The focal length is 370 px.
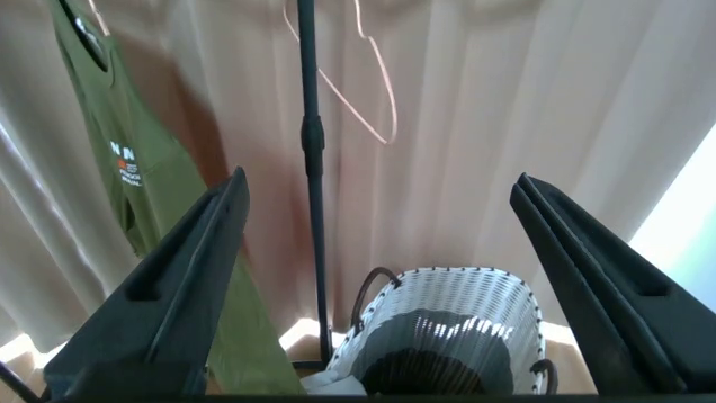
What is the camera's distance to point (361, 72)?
0.64 meters

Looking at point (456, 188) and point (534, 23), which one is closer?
point (534, 23)

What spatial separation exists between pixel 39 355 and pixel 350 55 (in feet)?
3.85

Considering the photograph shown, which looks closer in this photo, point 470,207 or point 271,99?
point 271,99

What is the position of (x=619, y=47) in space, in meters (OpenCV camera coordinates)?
(0.477, -0.281, 0.663)

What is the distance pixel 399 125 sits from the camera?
718mm

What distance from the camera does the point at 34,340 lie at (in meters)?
0.95

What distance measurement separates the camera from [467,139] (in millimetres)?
769

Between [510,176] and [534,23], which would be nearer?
[534,23]

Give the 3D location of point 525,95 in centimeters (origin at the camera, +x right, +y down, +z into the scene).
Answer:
(33.0, -21.1, 72.3)

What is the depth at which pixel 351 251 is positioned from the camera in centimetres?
92.3

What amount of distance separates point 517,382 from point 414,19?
0.70m

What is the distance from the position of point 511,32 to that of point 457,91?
13.2 cm

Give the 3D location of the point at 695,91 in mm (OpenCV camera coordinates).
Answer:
(652, -212, 703)

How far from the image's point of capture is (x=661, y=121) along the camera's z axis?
74.3cm

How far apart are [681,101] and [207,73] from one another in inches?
35.71

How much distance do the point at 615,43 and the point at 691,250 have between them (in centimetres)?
49.0

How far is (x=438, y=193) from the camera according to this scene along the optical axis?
0.85 m

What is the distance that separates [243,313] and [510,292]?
585mm

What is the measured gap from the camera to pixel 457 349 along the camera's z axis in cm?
90.1

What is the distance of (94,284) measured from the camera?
2.882ft
